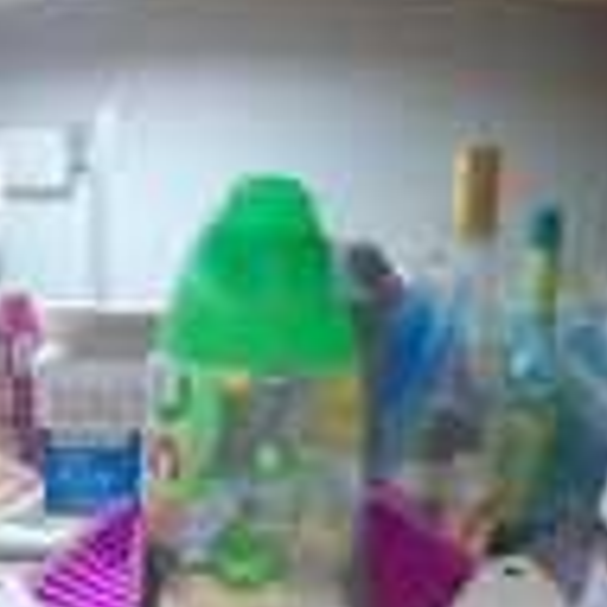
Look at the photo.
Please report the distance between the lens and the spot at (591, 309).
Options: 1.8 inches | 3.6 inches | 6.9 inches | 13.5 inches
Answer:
13.5 inches
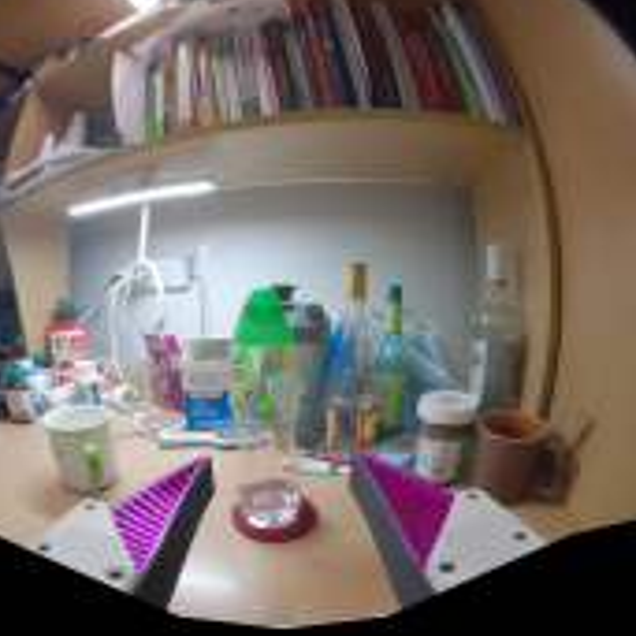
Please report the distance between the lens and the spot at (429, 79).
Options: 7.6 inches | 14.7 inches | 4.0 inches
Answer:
14.7 inches
